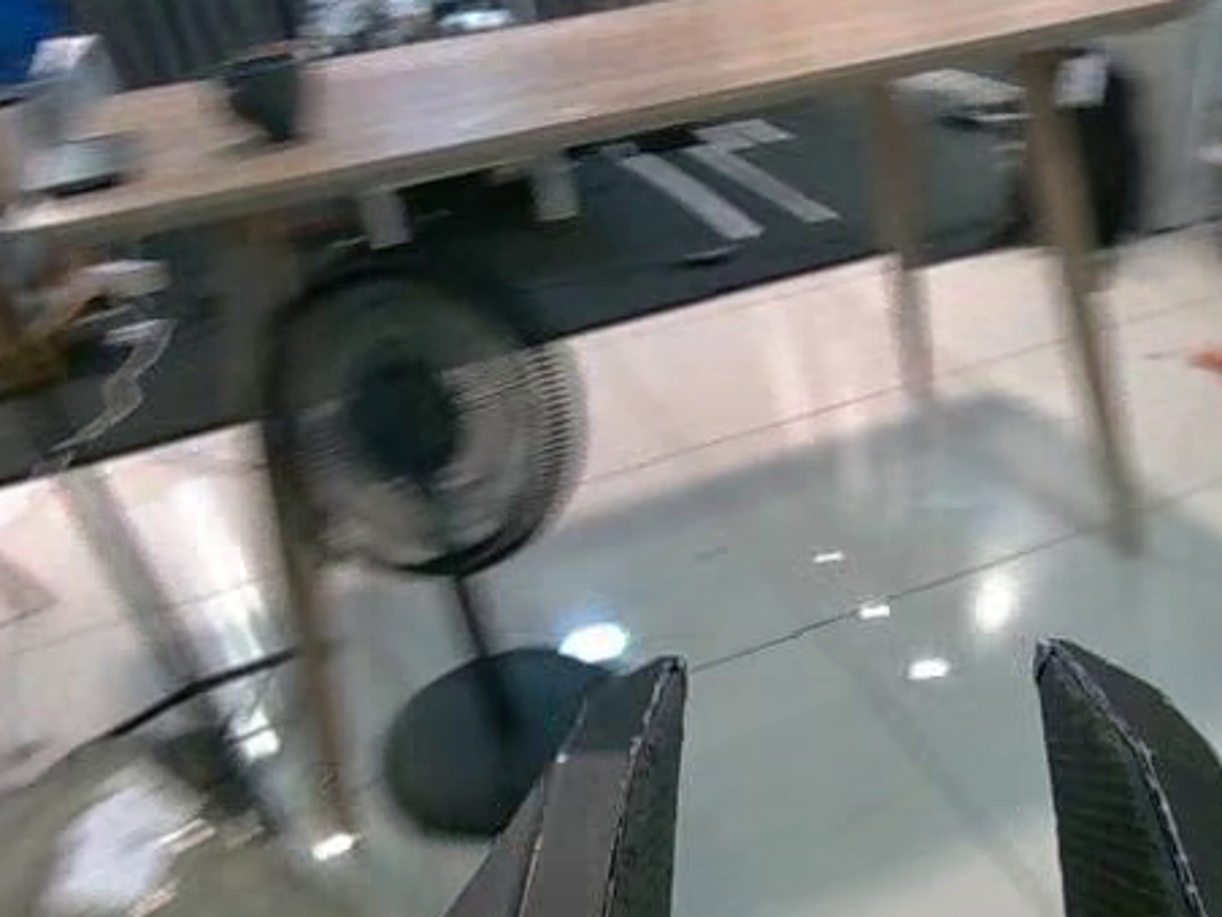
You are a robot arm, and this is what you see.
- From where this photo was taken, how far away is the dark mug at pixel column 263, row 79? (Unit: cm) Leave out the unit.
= 91.4
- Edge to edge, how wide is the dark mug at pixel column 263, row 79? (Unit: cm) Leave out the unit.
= 5.8
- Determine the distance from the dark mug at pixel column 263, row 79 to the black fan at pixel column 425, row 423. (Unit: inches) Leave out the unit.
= 12.2
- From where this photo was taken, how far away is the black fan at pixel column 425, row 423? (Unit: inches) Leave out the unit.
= 39.9
